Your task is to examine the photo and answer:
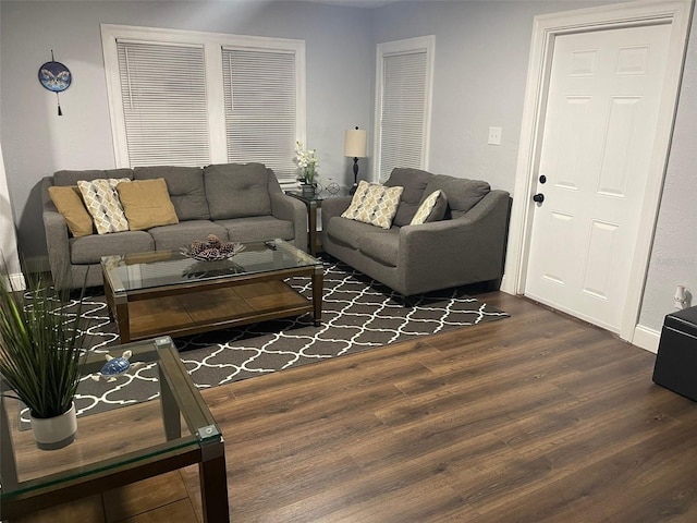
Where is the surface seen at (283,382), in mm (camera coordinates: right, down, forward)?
(-352, 660, 2930)

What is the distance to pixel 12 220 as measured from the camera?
4129 millimetres

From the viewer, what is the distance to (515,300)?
14.0 ft

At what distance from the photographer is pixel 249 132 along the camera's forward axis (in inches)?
211

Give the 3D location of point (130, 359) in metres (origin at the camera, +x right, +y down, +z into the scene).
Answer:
(-0.86, 0.39, 2.13)

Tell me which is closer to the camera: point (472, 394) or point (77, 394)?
point (77, 394)

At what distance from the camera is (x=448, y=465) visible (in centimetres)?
227

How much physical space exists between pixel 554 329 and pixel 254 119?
11.3ft

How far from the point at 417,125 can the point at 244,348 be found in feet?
9.62

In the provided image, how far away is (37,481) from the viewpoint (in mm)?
1425

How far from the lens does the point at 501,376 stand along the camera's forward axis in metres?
3.03

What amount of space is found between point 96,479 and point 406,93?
4.61m

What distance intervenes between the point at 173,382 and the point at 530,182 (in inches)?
123

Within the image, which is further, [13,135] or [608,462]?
[13,135]

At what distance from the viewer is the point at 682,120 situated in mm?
2996

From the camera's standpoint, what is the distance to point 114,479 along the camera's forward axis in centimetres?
147

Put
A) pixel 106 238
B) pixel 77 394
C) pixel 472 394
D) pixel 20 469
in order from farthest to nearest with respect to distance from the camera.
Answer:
pixel 106 238 → pixel 472 394 → pixel 77 394 → pixel 20 469

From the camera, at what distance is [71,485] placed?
4.66 ft

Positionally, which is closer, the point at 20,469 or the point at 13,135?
the point at 20,469

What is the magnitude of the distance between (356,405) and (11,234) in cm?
312

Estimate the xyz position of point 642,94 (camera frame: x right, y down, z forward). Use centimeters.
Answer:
(180, -102, 330)

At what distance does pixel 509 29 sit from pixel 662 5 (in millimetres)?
1211

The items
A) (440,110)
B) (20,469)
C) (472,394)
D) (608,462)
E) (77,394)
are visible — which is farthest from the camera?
(440,110)
